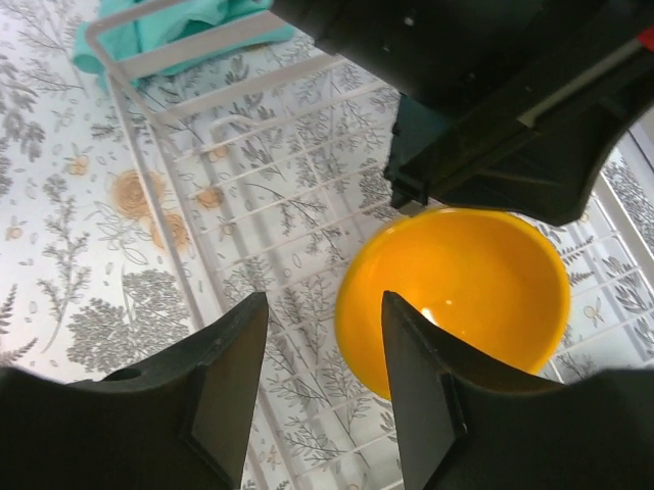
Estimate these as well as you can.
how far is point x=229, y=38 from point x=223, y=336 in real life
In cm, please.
18.1 cm.
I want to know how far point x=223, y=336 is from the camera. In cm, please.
9.9 cm.
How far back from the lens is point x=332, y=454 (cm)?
27.5 cm.
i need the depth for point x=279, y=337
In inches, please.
11.3 in.
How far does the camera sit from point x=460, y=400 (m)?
0.061 m.
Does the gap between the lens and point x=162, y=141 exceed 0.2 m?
Yep.
